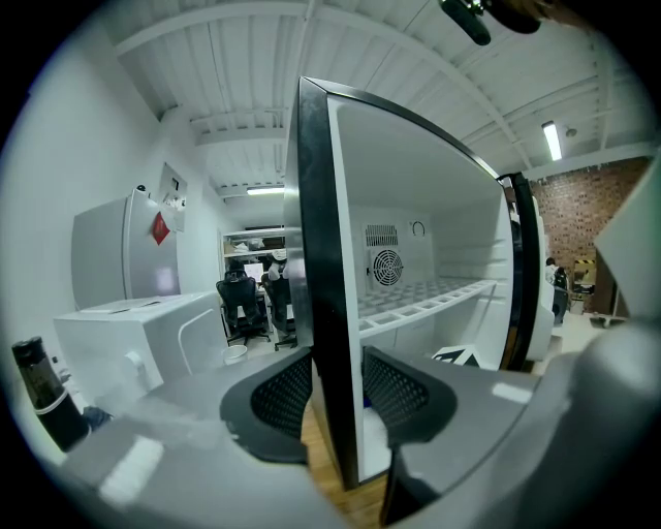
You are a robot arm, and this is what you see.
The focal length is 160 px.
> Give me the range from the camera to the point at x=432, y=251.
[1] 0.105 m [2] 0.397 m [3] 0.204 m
2
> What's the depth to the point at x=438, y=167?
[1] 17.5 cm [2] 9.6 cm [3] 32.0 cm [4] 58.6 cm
1
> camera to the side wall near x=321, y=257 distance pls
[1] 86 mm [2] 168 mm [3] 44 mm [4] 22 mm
1
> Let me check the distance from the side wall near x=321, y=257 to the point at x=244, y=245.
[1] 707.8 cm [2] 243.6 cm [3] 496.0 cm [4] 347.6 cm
4
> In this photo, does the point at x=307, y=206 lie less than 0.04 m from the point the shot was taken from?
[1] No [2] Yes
1
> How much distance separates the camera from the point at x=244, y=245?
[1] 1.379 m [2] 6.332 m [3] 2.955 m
3
